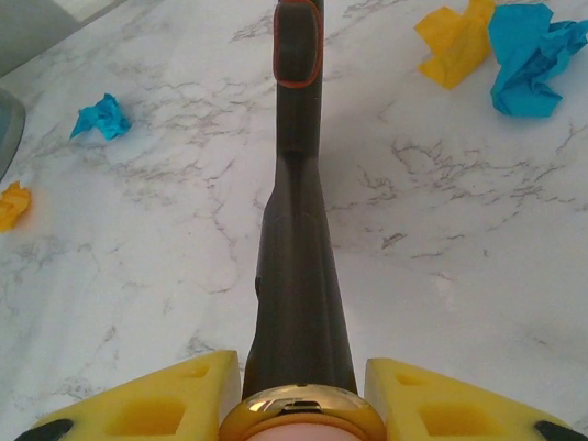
the spot at column 376, row 397 z distance from camera	80mm
range to the spot at column 346, row 120	287mm
closer: the spot at column 287, row 147 or the spot at column 144, row 408	The spot at column 144, row 408
range the spot at column 144, row 408 to the spot at column 369, row 264	181mm
the spot at column 478, row 11 or the spot at column 73, row 87 farther away	The spot at column 73, row 87
